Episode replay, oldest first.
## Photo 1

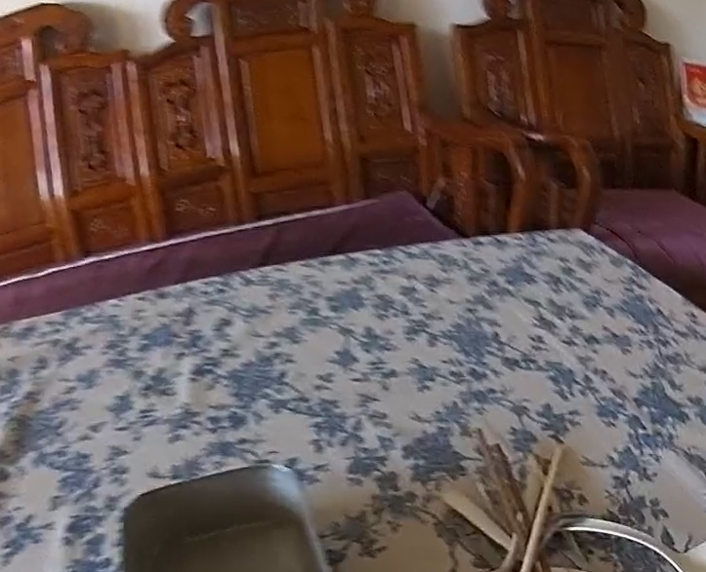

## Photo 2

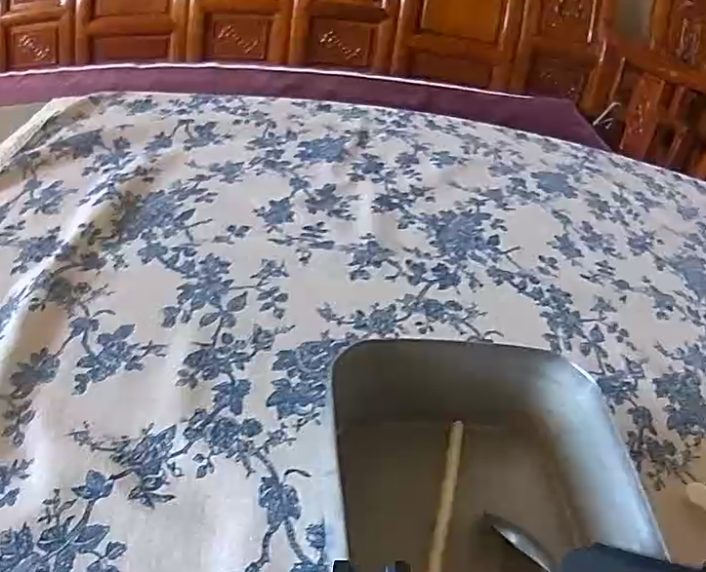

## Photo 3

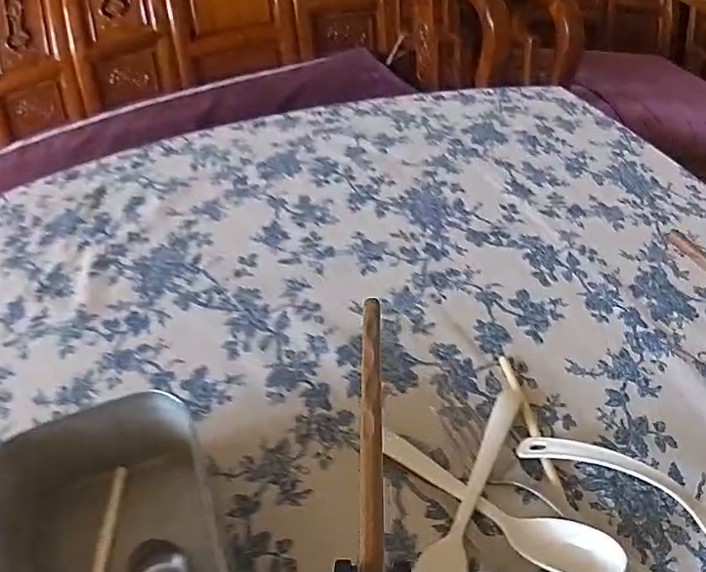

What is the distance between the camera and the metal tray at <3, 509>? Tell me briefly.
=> About 0.9 ft.
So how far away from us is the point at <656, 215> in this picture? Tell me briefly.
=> Approximately 1.7 ft.
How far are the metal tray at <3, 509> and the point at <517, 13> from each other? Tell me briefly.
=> It comes to 3.4 ft.
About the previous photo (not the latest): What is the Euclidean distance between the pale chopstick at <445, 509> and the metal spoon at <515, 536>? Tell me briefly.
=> Straight line: 0.1 ft.
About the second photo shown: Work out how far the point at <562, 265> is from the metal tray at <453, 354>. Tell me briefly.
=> Just about 0.7 ft.
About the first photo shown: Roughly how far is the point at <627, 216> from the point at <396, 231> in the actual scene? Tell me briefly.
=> Close to 1.8 ft.
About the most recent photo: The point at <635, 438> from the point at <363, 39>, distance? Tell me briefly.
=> 4.0 ft
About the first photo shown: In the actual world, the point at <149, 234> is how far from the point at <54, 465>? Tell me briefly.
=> Around 3.3 ft.
